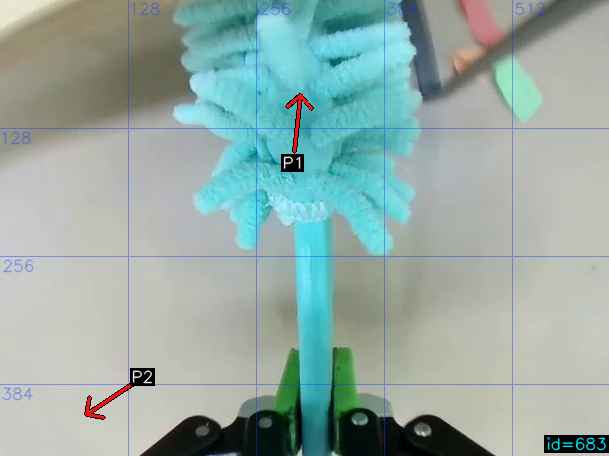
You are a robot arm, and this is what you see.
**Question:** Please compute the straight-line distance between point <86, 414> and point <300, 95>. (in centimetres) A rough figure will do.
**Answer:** Point <300, 95> lies at a distance from point <86, 414> of about 28 cm.

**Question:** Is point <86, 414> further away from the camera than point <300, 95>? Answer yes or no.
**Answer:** yes

